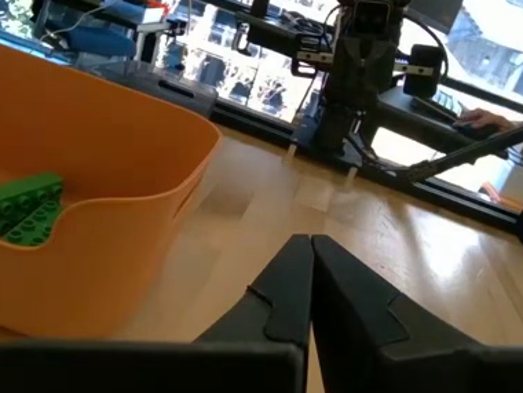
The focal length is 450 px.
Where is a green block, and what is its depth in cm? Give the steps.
Position in the image: (10, 200)
Edge pixels: (12, 180), (22, 218)
Size in pixels = √((22 − 12)² + (218 − 180)²) = 39 px
Physical size ≈ 3.0 cm
Depth = focal length × physical size ÷ size in pixels = 450 × 3.0 ÷ 39 = 34.6 cm
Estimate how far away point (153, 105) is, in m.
0.38
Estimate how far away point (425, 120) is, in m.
1.09
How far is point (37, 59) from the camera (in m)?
0.38
